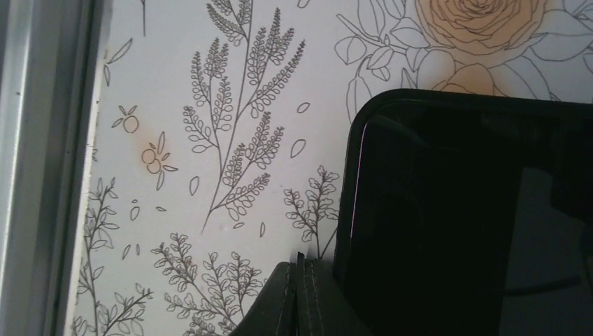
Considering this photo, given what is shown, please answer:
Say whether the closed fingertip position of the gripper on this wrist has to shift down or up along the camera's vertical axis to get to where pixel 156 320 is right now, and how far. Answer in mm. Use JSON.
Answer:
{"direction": "down", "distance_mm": 19}

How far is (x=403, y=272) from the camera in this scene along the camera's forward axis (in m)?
0.090

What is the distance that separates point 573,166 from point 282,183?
0.085 meters

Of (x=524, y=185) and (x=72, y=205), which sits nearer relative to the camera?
(x=524, y=185)

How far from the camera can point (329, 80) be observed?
96 mm

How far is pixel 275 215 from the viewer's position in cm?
9.9

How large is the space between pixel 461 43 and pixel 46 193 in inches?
5.90

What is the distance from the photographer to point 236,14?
9.8cm

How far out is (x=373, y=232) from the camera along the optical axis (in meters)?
0.091

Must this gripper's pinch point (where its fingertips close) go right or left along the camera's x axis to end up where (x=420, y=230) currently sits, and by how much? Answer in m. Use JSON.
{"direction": "right", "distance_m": 0.035}

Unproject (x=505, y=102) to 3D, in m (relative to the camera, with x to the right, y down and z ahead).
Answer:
(0.060, -0.020, 0.086)

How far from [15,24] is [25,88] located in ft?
0.072

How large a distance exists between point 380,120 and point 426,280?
50 mm

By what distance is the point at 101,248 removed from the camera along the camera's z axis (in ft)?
0.345

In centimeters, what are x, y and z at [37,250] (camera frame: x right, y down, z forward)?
(-9.4, 2.9, 10.8)

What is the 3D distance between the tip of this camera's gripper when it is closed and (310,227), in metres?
0.016

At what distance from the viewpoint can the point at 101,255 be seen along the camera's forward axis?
4.15 inches

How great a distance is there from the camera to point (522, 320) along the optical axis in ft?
0.291

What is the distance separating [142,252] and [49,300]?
41 millimetres

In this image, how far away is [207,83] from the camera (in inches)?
3.94

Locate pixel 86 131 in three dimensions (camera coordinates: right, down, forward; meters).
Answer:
(-0.075, -0.014, 0.105)

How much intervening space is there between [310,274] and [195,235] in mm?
43

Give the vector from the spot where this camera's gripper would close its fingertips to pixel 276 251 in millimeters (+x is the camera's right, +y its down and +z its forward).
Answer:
(-9, -7, 4)
